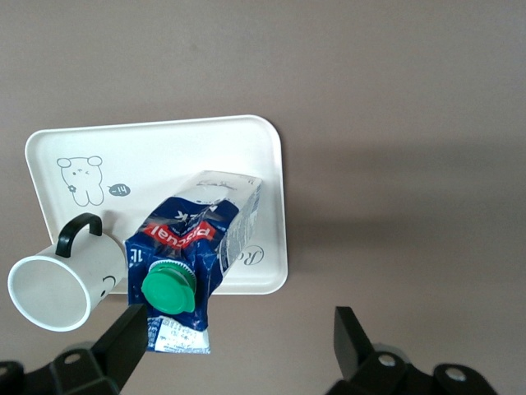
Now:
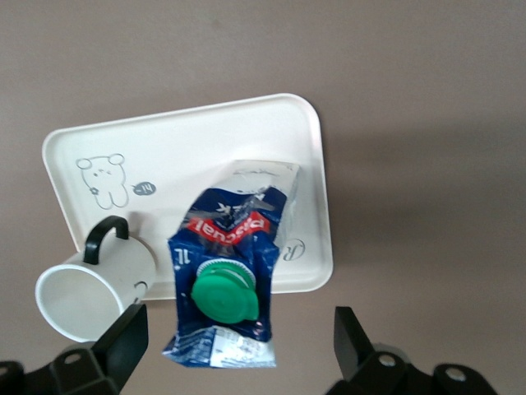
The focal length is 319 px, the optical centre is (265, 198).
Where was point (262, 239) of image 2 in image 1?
[204, 246]
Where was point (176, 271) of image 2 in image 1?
[129, 267]
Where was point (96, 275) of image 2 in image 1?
[67, 267]
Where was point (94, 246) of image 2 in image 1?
[67, 240]
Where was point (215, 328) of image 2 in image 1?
[161, 318]
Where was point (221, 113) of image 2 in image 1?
[194, 127]
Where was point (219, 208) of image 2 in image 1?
[177, 215]
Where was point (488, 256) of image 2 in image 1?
[425, 272]
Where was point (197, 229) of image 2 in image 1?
[153, 233]
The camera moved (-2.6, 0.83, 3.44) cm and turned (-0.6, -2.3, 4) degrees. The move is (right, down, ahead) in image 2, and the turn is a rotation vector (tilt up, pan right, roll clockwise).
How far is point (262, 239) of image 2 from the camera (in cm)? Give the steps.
In image 1: (204, 246)
Lens distortion: small
Corrected for the turn = (204, 246) rotated by (0.6, 2.3, -4) degrees = (221, 246)
Parallax in x = 221 - 262 = -41 px
Pixels from centre = 221 - 265 = -44 px
Depth = (focal length * move right - pixels from centre * move ahead) / parallax = (319 * (-2.6) - (-44) * 3.44) / (-41) = (-829.4 - (-151.36)) / (-41) = -678.04 / (-41) = 16.5 cm
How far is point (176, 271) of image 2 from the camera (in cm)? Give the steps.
In image 1: (129, 267)
Lens distortion: small
Corrected for the turn = (129, 267) rotated by (0.6, 2.3, -4) degrees = (149, 271)
Parallax in x = 149 - 176 = -27 px
Pixels from centre = 149 - 265 = -116 px
Depth = (focal length * move right - pixels from centre * move ahead) / parallax = (319 * (-2.6) - (-116) * 3.44) / (-27) = (-829.4 - (-399.04)) / (-27) = -430.36 / (-27) = 15.9 cm
